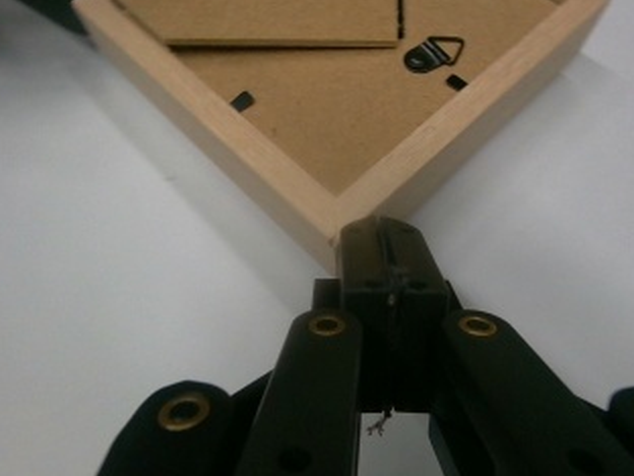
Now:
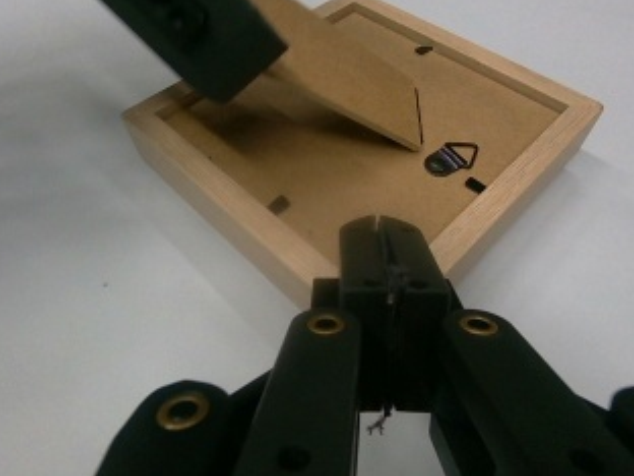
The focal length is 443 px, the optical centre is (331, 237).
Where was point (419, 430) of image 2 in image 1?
hidden
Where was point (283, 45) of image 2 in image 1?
moved
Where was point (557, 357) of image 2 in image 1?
out of view
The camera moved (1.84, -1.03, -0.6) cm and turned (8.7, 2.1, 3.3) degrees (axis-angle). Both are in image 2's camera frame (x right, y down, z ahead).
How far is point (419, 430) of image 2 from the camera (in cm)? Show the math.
Same point in image 1: hidden, so can't triangulate
Estimated depth ≈ 12.0 cm
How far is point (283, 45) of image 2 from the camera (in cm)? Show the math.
Same point in image 1: it moved, so can't triangulate
Estimated depth ≈ 10.2 cm
